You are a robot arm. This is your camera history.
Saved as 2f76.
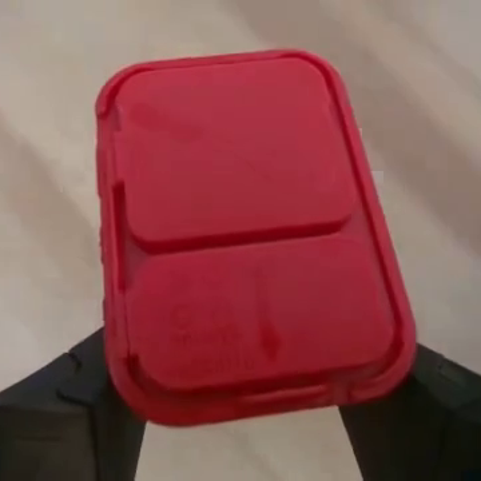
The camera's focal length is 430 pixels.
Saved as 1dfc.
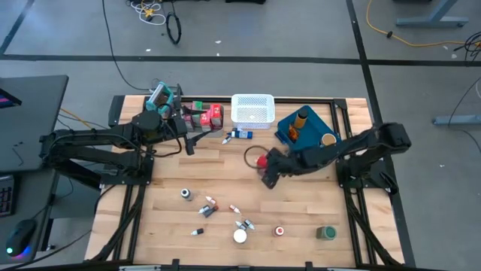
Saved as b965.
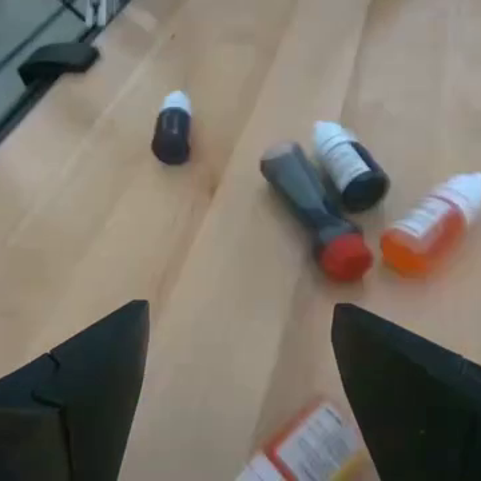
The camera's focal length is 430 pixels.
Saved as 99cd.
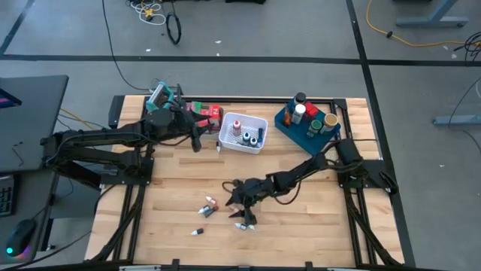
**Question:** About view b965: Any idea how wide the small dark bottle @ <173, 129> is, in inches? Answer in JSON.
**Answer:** {"estimate_in": 0.7}

